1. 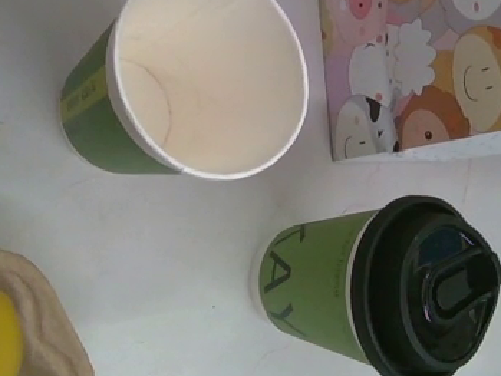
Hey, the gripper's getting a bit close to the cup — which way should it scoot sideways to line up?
right
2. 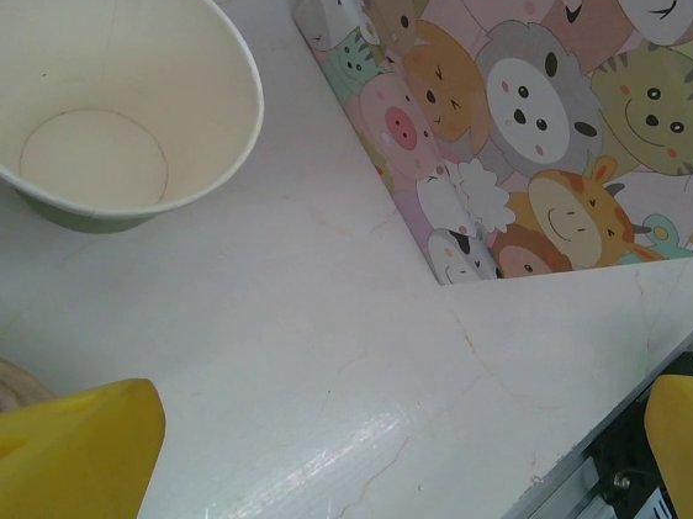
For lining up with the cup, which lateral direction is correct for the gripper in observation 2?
left
